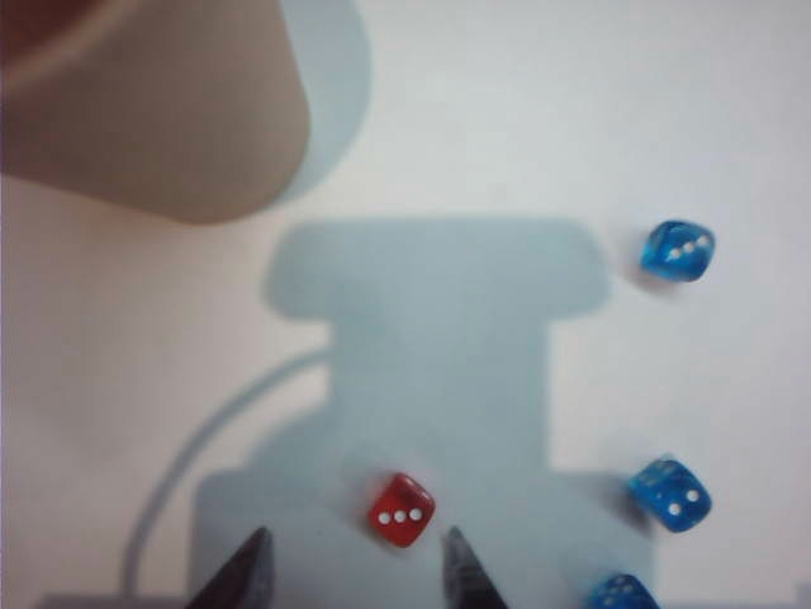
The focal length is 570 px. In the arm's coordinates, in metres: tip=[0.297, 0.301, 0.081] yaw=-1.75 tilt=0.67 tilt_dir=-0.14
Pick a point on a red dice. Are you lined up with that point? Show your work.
Red dice: pixel (401, 513)
Going straight down, the gripper lands at: (381, 481)
Offset right in the picture ≈ 0.005 m
Offset up in the picture ≈ -0.006 m
Picture right, in the arm's axes = (cos(yaw), sin(yaw)) = (cos(-1.75), sin(-1.75)) = (-0.178, -0.984)
Picture up, in the arm's axes = (-sin(yaw), cos(yaw)) = (0.984, -0.178)
Move = offset right × picture right + offset up × picture up = 0.005 × (-0.178, -0.984) + (-0.006) × (0.984, -0.178) = (-0.007, -0.004) m
Goal = tip + move = (0.297, 0.301) + (-0.007, -0.004) = (0.290, 0.297) m
Length of the move = √((-0.007)² + (-0.004)²) = 0.008 m
Lined up (within 0.02 m)? 0.008 < 0.02, so yes
